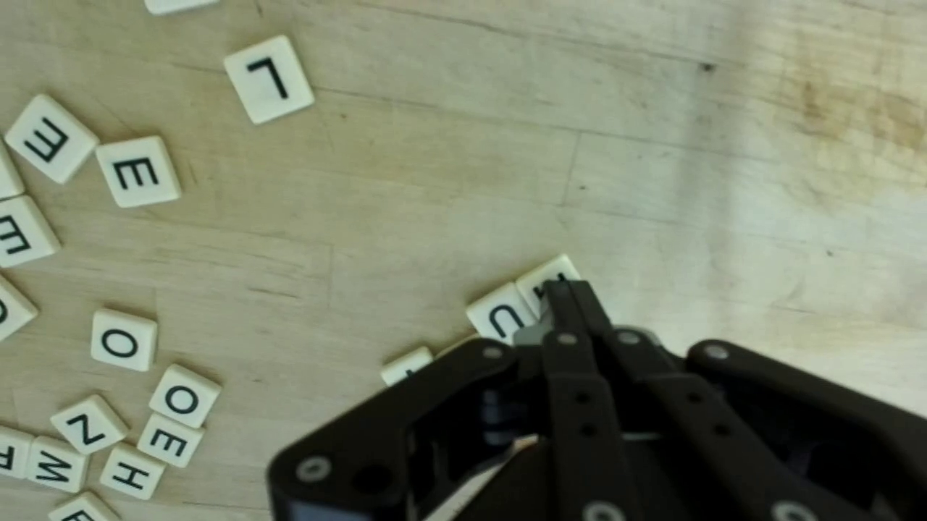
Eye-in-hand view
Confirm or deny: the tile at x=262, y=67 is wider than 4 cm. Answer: no
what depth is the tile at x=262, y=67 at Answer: Looks like 14.5 cm.
